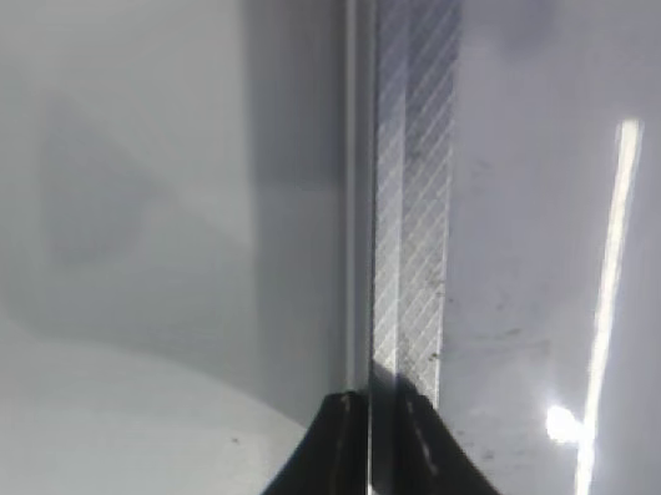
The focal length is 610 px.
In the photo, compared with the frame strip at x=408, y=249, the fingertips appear lower.
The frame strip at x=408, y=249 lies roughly 42 mm from the fingertips.
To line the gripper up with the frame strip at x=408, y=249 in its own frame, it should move 5 mm to the right and 41 mm up.
